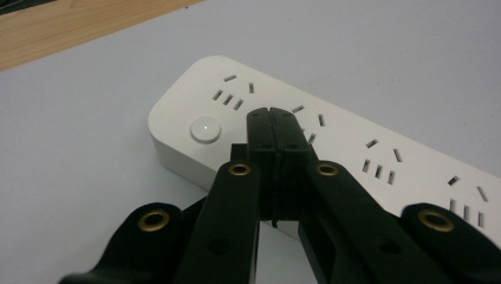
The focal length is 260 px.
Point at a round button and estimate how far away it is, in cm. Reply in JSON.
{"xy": [206, 128], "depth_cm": 12.7}
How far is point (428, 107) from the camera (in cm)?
19.1
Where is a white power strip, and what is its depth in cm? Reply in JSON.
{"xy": [408, 174], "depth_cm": 12.6}
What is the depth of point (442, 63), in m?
0.219
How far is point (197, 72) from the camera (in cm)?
14.7
